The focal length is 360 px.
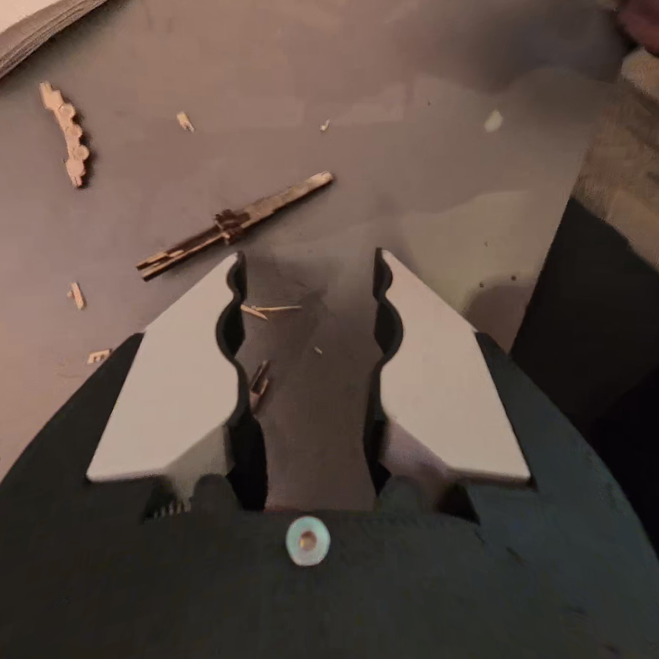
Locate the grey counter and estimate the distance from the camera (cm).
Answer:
[392,49], 16.2 cm

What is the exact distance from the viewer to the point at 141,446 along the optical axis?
66 mm

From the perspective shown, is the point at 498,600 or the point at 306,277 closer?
the point at 498,600

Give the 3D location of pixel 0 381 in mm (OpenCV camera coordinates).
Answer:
(-129, 19, 136)

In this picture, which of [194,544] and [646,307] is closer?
[194,544]

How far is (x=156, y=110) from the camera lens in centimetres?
14.0

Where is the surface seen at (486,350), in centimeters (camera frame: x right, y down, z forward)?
(3.7, 0.4, 9.0)

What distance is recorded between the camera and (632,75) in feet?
3.361

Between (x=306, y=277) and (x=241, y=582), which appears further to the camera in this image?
(x=306, y=277)

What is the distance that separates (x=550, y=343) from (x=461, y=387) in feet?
0.488

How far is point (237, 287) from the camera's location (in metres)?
0.119

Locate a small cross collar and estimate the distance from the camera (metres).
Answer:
(234, 225), 0.148 metres

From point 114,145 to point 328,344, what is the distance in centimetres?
12.6

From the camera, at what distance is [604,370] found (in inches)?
8.22

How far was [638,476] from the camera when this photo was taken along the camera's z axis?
175 millimetres

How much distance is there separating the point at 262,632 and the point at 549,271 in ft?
0.680

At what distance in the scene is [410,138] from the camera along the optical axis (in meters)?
0.169

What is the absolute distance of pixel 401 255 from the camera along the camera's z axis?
0.174 m

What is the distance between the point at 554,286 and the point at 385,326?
0.465 ft
